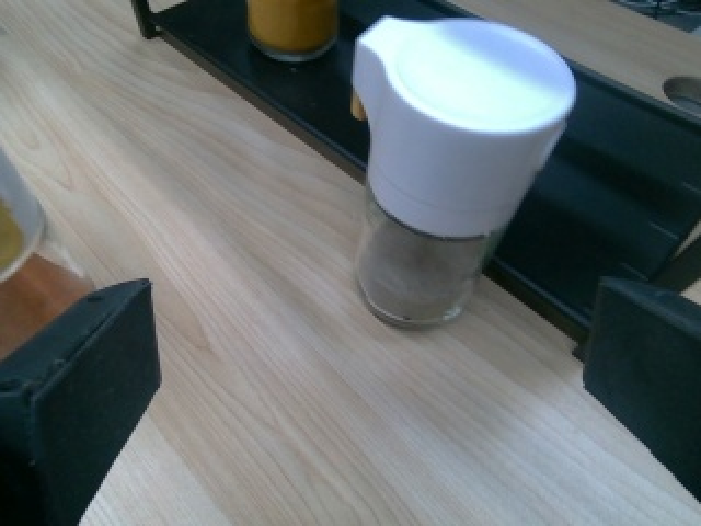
Q: From where this photo was taken, how far away is the grey spice jar @ (447, 165)? In m, please. Just the number.
A: 0.147
Q: Figure out whether point (579, 426) or point (303, 73) is nearer the camera.
A: point (579, 426)
Q: Tell me the distance from the viewpoint to point (196, 202). In m, please. Just the number.
A: 0.279
Q: how far point (553, 200) from the grey spice jar @ (447, 165)
In m, please. Just the number.
A: 0.162
Q: What's the z-distance of point (342, 478) from the camera? In m, please. Just the number.
A: 0.200
Q: Given point (553, 200) and point (638, 408), return the one farther from the camera.
A: point (553, 200)
Q: Find the distance between point (55, 441) and the camera. In m, please. Just the number.
A: 0.059
